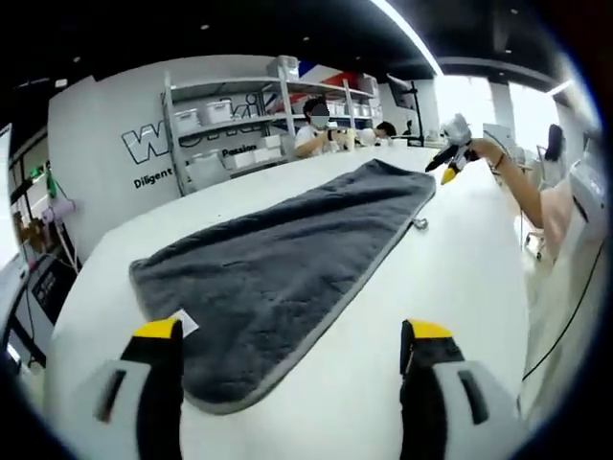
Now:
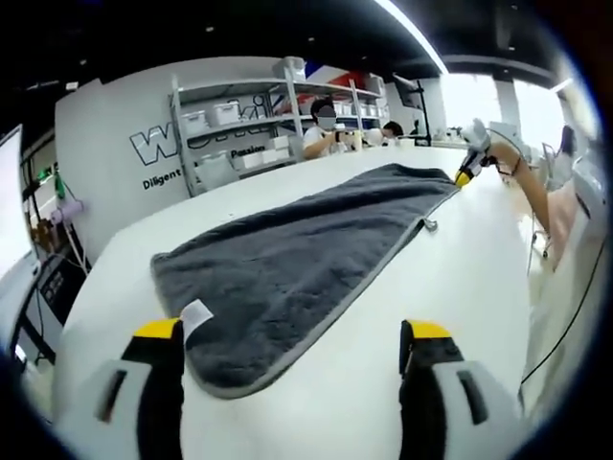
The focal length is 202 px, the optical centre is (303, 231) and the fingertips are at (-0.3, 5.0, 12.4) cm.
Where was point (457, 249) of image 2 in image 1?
[448, 249]
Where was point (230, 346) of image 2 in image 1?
[217, 359]
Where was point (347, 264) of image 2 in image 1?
[336, 269]
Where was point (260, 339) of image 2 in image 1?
[249, 351]
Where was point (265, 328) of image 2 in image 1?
[254, 339]
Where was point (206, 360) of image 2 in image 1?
[193, 374]
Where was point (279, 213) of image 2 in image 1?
[262, 216]
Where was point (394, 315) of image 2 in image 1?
[388, 319]
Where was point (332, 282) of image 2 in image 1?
[322, 288]
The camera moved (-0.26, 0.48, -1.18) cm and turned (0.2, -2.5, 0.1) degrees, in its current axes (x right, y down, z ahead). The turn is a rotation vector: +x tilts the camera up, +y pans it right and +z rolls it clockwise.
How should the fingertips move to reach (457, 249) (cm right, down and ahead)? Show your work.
Match in image 1: (448, 249)
Lens distortion: too large to triangulate
Estimated depth: about 20.9 cm
Right of the camera: about 20.3 cm
Down from the camera: about 2.4 cm
Offset = (right, down, depth) - fingertips = (20.3, 2.4, 20.9) - (-0.3, 5.0, 12.4) = (20.6, -2.6, 8.5) cm
Is that point where the fingertips would close? no
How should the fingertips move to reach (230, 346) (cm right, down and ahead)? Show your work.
Match in image 1: (217, 359)
Lens distortion: too large to triangulate
Estimated depth: about 14.5 cm
Right of the camera: about -6.3 cm
Down from the camera: about 9.9 cm
Offset = (right, down, depth) - fingertips = (-6.3, 9.9, 14.5) - (-0.3, 5.0, 12.4) = (-6.0, 4.9, 2.1) cm
Is that point where the fingertips would close? no
